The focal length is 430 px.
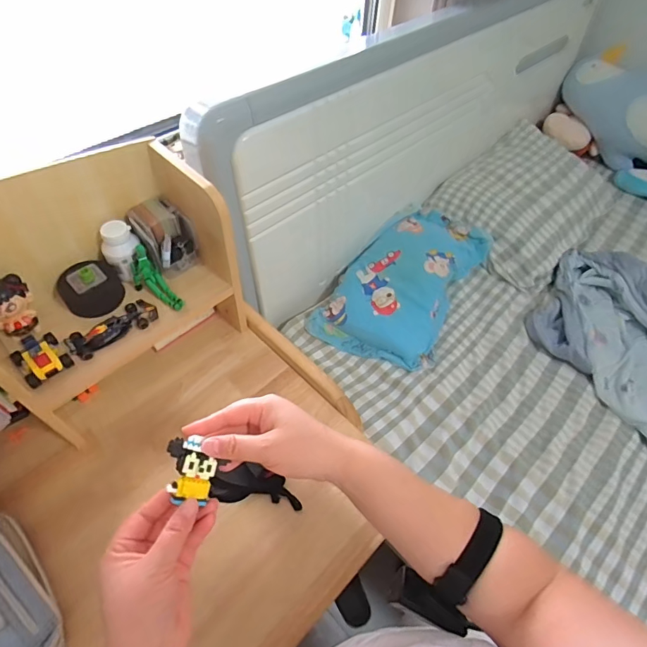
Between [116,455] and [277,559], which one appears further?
[116,455]

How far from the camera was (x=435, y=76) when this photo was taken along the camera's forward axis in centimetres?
128.2

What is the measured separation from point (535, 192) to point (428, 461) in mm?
862

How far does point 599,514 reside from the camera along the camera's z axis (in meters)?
0.804

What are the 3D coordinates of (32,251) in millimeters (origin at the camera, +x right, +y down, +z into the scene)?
(-396, -98, 580)

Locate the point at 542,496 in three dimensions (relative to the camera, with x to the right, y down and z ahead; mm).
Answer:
(415, 328, 811)

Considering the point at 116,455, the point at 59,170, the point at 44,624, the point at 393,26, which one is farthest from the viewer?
the point at 393,26

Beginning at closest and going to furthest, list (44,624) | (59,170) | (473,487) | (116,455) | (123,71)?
(44,624) < (59,170) < (116,455) < (473,487) < (123,71)

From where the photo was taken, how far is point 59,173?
560 mm

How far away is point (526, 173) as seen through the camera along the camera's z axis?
4.114 feet

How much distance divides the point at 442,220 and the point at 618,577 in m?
0.868

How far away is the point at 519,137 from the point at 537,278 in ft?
1.773

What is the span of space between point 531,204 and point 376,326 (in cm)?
61.8

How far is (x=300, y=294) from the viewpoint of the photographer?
1.051 m

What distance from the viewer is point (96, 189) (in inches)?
23.97

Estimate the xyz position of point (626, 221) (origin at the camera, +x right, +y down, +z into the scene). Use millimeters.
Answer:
(974, -327, 1372)

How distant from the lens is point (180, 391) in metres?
0.704

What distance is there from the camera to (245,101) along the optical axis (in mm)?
659

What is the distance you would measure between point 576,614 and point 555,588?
0.024m

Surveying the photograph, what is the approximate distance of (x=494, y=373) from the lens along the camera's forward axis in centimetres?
97.0

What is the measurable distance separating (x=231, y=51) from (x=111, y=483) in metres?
1.245

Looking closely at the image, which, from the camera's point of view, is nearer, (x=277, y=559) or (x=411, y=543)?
(x=411, y=543)
